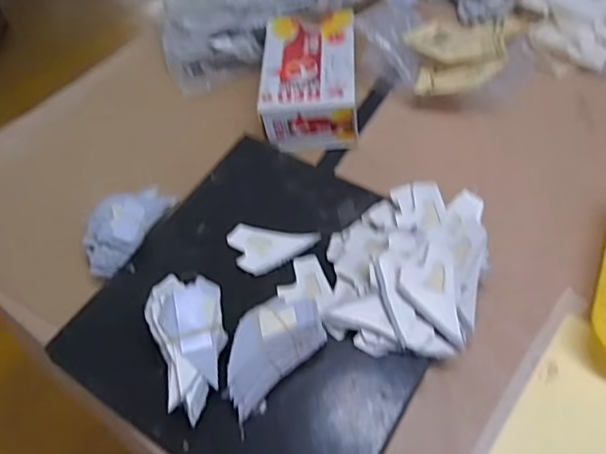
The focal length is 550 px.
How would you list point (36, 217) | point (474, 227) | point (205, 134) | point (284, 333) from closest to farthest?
1. point (284, 333)
2. point (474, 227)
3. point (36, 217)
4. point (205, 134)

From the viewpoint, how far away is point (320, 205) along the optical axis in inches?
22.12

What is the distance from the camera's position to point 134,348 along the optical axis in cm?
46.9

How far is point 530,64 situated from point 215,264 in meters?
0.463

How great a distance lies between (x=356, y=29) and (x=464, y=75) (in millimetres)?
139

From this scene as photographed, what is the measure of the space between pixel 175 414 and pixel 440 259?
251mm

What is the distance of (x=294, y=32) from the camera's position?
64.2 cm

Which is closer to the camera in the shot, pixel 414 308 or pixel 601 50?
pixel 414 308

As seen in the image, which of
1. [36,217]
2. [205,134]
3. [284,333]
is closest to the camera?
[284,333]

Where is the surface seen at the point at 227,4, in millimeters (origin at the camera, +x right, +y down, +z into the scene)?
(-91, -269, 659)

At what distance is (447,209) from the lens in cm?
50.5

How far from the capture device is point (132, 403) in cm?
45.8

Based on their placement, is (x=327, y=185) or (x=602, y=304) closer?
(x=602, y=304)

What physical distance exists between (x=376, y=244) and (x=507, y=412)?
178 millimetres

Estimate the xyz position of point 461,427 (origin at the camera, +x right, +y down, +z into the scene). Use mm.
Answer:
(130, 164, 448)

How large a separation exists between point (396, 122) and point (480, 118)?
0.096m

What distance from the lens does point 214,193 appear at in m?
0.581

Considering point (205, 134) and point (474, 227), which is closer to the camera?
point (474, 227)

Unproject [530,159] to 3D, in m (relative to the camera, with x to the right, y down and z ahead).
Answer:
(0.249, -0.074, 0.587)

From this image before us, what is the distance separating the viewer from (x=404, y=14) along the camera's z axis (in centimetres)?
68.2

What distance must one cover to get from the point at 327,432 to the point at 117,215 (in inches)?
11.20

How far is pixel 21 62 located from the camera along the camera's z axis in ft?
6.163

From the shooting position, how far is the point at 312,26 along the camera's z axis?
641 millimetres
